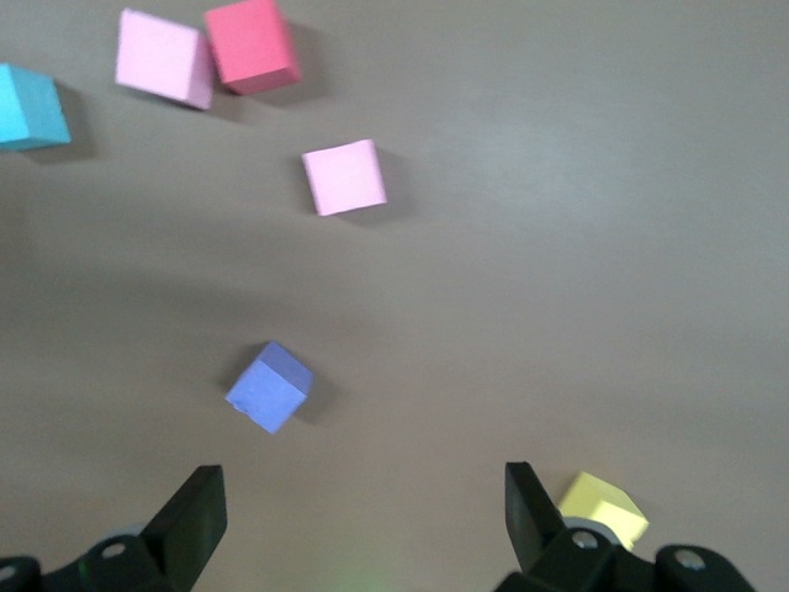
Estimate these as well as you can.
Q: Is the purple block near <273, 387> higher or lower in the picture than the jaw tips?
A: In the picture, the purple block near <273, 387> appears higher than the jaw tips.
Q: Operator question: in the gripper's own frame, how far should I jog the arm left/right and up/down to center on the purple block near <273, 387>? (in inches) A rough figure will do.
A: Shift 4 inches to the left and 3 inches down.
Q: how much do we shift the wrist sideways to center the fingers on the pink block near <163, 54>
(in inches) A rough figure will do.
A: 8 inches to the left, more or less.
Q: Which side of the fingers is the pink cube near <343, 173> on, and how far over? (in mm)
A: Close to 36 millimeters to the left.
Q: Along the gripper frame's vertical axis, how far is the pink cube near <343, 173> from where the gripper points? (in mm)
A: The TCP, moving up or down in the gripper frame to center on the pink cube near <343, 173>, needs to go 141 millimeters up.
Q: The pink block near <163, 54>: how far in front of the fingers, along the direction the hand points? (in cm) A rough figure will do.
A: 28 centimeters along the approach axis.
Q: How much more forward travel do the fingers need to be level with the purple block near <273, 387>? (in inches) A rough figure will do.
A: Around 12 inches to go.
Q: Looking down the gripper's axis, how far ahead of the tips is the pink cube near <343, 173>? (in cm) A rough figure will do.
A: 29 centimeters more.
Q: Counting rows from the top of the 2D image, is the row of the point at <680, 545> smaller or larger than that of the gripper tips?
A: The row number is larger for the point at <680, 545>.
